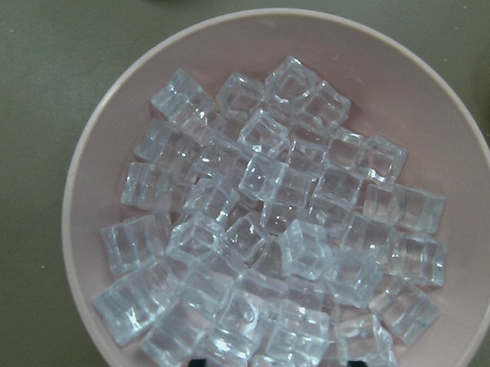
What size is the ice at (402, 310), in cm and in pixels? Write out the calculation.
Physical span ≈ 2.7 cm
Opposite edges: (387, 327), (422, 291)
Apparent span = √((422 - 387)² + (327 - 291)²) = 50 px
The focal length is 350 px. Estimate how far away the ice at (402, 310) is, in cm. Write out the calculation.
Depth = focal length × physical span / apparent span = 350 × 2.7 / 50 = 18.9 cm
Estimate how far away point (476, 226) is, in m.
0.18
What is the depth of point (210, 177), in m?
0.21
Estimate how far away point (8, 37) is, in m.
0.27
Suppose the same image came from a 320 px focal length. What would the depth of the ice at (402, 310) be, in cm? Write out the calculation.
Depth = focal length × physical span / apparent span = 320 × 2.7 / 50 = 17.3 cm
